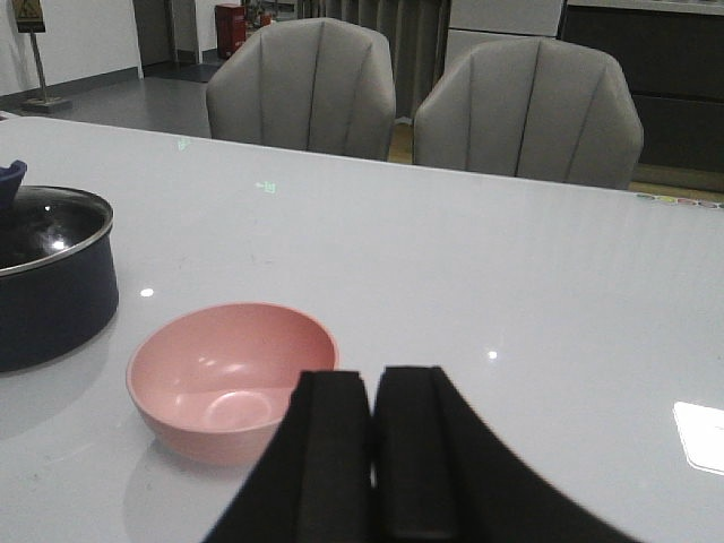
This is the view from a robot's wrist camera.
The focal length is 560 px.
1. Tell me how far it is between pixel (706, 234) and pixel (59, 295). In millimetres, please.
It comes to 750 millimetres.
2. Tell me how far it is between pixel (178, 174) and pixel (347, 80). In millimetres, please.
It comes to 649 millimetres.
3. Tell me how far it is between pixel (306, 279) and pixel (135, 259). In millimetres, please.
It comes to 187 millimetres.
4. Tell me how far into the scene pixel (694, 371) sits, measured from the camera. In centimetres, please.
I'd estimate 47.9 centimetres.
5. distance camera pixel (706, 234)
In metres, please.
Close to 0.735 metres.
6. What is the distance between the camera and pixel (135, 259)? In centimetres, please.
60.2 centimetres or so.
